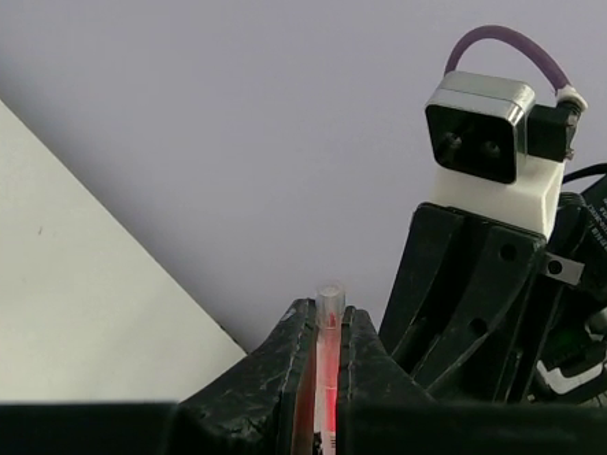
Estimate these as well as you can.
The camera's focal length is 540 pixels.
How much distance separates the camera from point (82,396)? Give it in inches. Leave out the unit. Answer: 22.4
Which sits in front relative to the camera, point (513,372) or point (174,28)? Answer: point (513,372)
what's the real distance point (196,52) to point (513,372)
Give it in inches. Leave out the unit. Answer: 24.5
